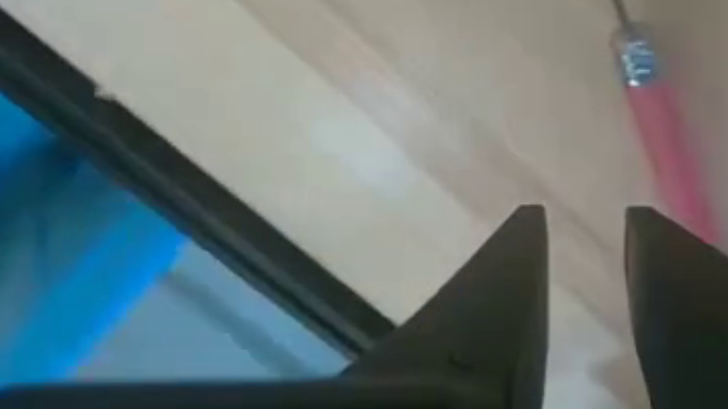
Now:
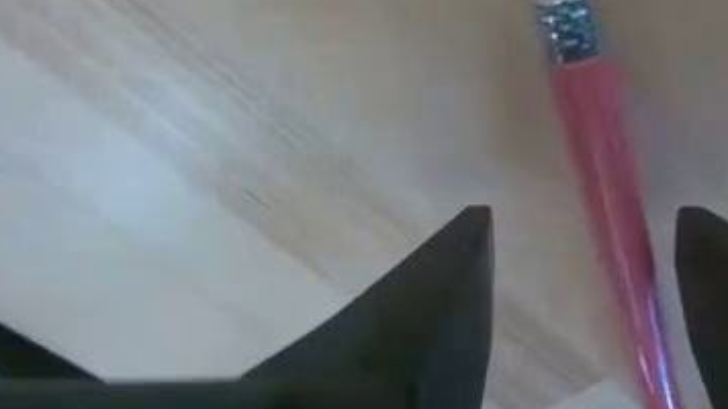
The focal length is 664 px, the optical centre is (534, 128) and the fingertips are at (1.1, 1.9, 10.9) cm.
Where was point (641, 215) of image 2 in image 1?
[706, 189]
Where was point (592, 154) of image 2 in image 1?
[662, 146]
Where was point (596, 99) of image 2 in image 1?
[657, 109]
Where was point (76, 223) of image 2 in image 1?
[341, 181]
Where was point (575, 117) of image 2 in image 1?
[648, 121]
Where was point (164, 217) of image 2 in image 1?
[391, 180]
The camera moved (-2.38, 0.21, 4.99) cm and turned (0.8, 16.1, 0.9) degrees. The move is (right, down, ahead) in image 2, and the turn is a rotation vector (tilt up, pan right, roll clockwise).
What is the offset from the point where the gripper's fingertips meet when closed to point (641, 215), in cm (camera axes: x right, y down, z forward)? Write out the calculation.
Match in image 1: (706, 189)
Lens distortion: small
Corrected for the turn = (706, 189) rotated by (-0.8, -16.1, -0.9) degrees = (517, 195)
Disparity in x = 517 - 641 = -124 px
Pixels from centre = 517 - 534 = -17 px
Depth = (focal length · move right - pixels from centre · move ahead) / disparity = (664 · (-2.38) - (-17) · 4.99) / (-124) = (-1580.32 - (-84.83)) / (-124) = -1495.49 / (-124) = 12.1 cm
Right of the camera = (x - centre x) · depth / focal length = (641 - 534) · 12.1 / 664 = 1.9 cm
Down from the camera = (y - centre y) · depth / focal length = (215 - 128) · 12.1 / 664 = 1.6 cm
From the fingertips = (right, down, depth) - fingertips = (1.9, 1.6, 12.1) - (1.1, 1.9, 10.9) = (0.8, -0.3, 1.2) cm
If I closed now, would that point be between the fingertips? maybe
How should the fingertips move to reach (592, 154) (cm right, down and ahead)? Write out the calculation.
Match in image 1: (662, 146)
Lens distortion: small
Corrected for the turn = (662, 146) rotated by (-0.8, -16.1, -0.9) degrees = (474, 154)
Disparity in x = 474 - 592 = -118 px
Pixels from centre = 474 - 534 = -60 px
Depth = (focal length · move right - pixels from centre · move ahead) / disparity = (664 · (-2.38) - (-60) · 4.99) / (-118) = (-1580.32 - (-299.4)) / (-118) = -1280.92 / (-118) = 10.9 cm
Right of the camera = (x - centre x) · depth / focal length = (592 - 534) · 10.9 / 664 = 1.0 cm
Down from the camera = (y - centre y) · depth / focal length = (154 - 128) · 10.9 / 664 = 0.4 cm
From the fingertips = (right, down, depth) - fingertips = (1.0, 0.4, 10.9) - (1.1, 1.9, 10.9) = (-0.1, -1.5, 0.0) cm
If I closed now, would that point be between the fingertips? maybe
